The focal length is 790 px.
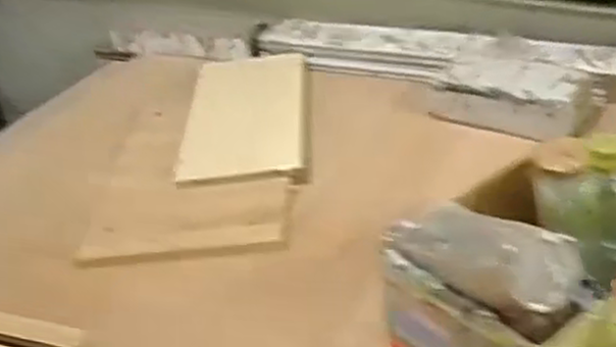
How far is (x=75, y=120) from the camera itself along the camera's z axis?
47.80 inches

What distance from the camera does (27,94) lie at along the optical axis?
1.648 m

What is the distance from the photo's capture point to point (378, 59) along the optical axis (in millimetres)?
1155

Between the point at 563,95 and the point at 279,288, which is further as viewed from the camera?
the point at 563,95

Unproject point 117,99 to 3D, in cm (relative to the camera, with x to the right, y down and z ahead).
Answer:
(-27.9, -10.6, 122.7)

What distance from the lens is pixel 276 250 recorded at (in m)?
0.878

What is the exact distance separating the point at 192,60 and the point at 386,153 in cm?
43.3

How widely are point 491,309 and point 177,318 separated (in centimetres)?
31.5

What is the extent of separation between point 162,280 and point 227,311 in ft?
0.278

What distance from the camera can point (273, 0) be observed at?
4.530 ft

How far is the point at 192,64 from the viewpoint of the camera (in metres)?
1.283

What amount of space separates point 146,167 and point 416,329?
1.603 ft

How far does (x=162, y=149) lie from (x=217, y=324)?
1.199ft

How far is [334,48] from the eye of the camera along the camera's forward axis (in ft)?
3.955

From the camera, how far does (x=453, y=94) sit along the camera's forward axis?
3.451ft

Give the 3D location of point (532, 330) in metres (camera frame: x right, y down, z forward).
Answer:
(0.178, 0.123, 0.600)

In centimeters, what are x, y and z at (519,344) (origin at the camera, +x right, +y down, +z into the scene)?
(15.9, 12.8, 57.3)

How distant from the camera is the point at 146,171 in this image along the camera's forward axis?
40.30 inches

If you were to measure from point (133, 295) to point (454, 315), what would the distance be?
0.336 m
